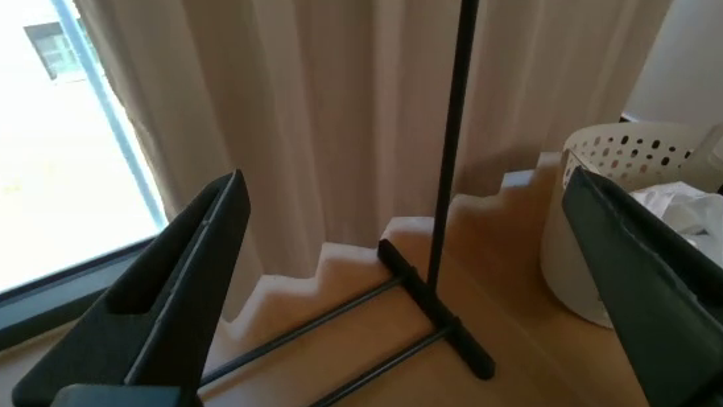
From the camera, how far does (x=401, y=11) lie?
0.797 metres

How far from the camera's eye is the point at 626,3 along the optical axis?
3.463 ft

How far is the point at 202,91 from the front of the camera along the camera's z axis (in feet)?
2.208

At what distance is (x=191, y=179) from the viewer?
712mm

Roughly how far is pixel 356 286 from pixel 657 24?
1.098 meters

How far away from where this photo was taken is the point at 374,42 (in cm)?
73.6

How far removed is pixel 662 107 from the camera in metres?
1.270

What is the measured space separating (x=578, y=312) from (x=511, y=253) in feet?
0.719

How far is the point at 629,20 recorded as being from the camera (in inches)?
44.18

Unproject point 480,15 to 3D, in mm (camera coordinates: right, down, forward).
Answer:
(242, -381, 855)

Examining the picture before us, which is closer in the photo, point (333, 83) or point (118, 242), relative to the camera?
point (333, 83)

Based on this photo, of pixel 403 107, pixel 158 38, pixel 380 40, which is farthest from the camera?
pixel 403 107

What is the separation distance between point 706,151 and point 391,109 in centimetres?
68.9

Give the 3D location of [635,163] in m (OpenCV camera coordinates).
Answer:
(0.653, -0.096, 0.993)

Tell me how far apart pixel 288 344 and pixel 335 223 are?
289 mm

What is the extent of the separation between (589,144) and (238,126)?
0.764m

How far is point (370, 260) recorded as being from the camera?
108.0cm

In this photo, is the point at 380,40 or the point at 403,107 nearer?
the point at 380,40

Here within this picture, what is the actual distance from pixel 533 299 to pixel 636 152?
42.1cm

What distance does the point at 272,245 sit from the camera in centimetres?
91.9

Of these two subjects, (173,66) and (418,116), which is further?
(418,116)

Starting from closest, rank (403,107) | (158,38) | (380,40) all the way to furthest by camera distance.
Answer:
(158,38)
(380,40)
(403,107)

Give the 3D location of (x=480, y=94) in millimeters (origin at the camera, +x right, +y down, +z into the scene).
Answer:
(282, -257, 1000)
